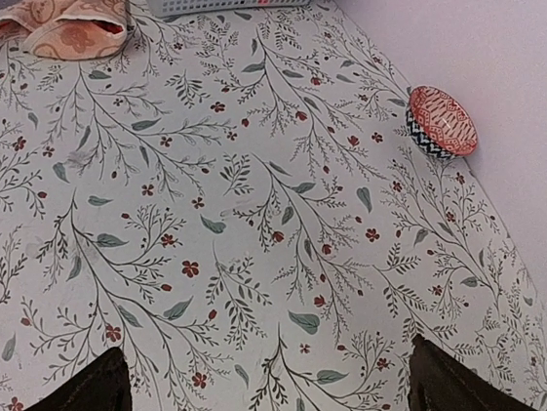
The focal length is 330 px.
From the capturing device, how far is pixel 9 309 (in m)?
0.239

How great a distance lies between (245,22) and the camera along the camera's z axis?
18.54 inches

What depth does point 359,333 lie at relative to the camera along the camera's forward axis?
1.029 feet

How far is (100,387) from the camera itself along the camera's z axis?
7.5cm

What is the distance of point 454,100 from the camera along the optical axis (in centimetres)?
42.9

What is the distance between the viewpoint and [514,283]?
0.387 metres

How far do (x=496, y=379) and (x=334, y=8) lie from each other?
2.177 feet

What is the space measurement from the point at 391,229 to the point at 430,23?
0.322m

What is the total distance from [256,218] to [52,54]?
35.9 centimetres

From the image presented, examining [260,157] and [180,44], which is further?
[180,44]

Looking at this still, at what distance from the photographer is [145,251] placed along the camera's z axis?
29.9 cm

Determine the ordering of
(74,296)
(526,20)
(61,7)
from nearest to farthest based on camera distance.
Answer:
(74,296)
(526,20)
(61,7)

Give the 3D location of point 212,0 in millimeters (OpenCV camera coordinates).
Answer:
(-92, -310, 432)

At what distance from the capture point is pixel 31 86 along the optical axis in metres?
0.340

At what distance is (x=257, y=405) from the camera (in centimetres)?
26.5

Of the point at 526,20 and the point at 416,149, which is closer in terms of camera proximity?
the point at 526,20

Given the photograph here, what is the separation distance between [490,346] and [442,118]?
0.329m

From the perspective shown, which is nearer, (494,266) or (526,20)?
(526,20)

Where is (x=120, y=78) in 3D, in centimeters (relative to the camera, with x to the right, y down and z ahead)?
(-19.7, -16.2, 37.5)

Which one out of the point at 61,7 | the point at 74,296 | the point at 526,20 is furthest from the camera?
the point at 61,7

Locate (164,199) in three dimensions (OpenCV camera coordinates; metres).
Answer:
(-0.111, -0.006, 0.325)

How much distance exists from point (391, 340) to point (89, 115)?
0.425 metres

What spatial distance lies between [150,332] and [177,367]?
40 millimetres
